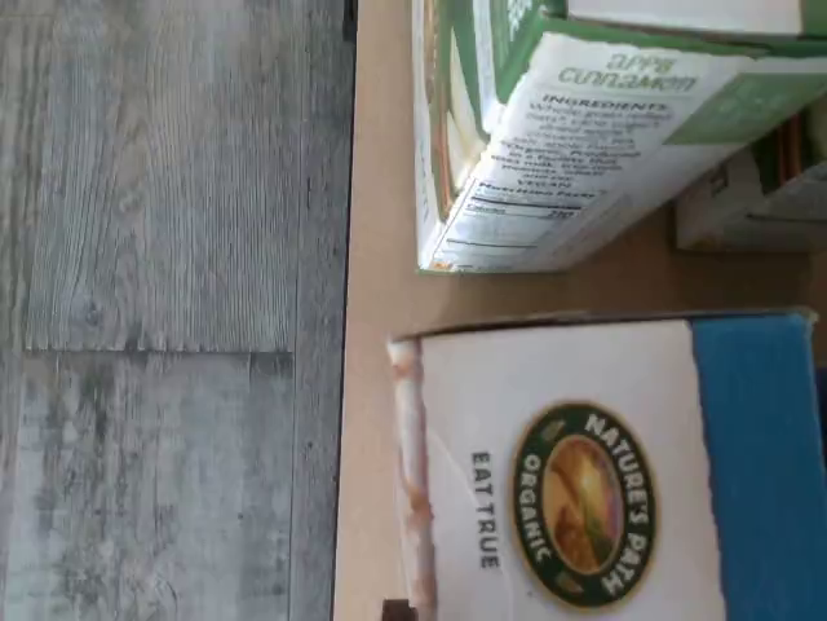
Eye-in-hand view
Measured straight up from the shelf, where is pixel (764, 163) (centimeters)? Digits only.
8.3
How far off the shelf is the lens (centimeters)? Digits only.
32.3
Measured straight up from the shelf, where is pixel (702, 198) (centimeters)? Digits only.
3.9
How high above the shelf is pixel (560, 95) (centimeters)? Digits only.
18.1
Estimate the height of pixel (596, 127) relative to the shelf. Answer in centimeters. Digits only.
16.8
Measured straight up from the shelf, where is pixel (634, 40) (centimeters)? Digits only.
20.3
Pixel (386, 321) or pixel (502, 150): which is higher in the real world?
pixel (502, 150)
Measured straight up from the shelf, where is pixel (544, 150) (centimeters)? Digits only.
15.3
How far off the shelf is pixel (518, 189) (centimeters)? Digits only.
12.3
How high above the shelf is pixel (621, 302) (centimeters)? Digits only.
0.0
